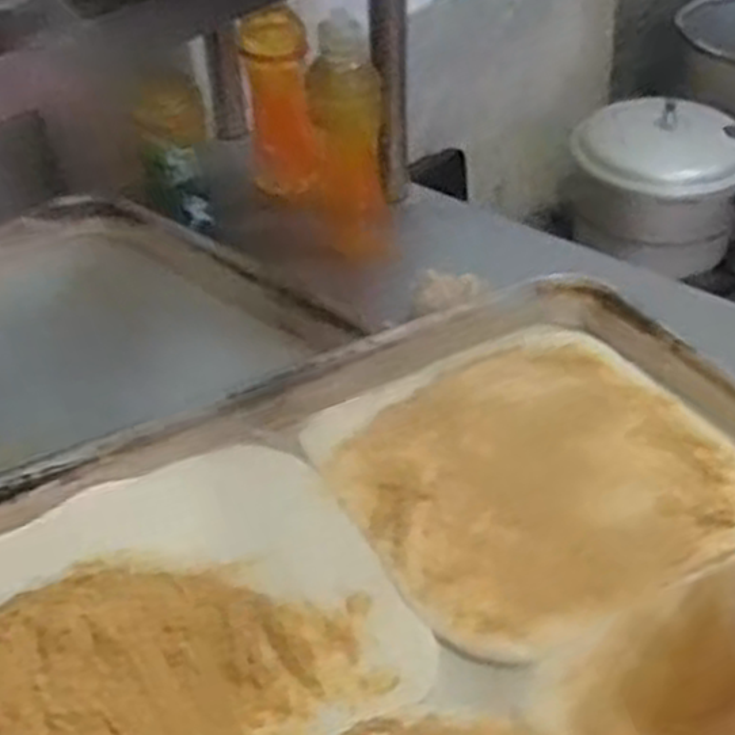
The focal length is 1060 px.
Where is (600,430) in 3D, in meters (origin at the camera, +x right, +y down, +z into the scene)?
(0.121, 0.033, 0.546)

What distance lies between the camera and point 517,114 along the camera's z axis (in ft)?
6.035

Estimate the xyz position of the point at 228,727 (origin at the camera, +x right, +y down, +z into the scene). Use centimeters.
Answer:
(-5.5, 14.3, 42.0)

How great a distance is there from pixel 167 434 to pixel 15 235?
10.78 inches

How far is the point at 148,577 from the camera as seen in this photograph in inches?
18.27

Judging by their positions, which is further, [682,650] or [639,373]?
[639,373]

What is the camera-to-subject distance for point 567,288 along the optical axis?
24.50 inches

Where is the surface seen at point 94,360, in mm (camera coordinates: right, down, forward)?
(-176, -4, 702)

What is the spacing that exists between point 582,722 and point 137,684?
180 millimetres

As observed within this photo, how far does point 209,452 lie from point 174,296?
187mm

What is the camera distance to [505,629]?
0.452 m

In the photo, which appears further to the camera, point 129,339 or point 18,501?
point 129,339

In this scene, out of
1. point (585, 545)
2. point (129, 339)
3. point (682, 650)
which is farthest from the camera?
point (129, 339)

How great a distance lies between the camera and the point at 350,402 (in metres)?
0.572

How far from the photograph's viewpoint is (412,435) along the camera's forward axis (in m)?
0.556

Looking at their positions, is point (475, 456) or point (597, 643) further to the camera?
point (475, 456)

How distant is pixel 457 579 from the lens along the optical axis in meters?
0.475

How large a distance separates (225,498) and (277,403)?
5.8 cm

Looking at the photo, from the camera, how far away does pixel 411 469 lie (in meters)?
0.535

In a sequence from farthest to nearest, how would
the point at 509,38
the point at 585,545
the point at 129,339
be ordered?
the point at 509,38
the point at 129,339
the point at 585,545

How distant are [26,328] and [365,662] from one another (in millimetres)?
366

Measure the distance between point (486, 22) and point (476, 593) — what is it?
4.604 feet

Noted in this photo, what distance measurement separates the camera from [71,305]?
0.707 m
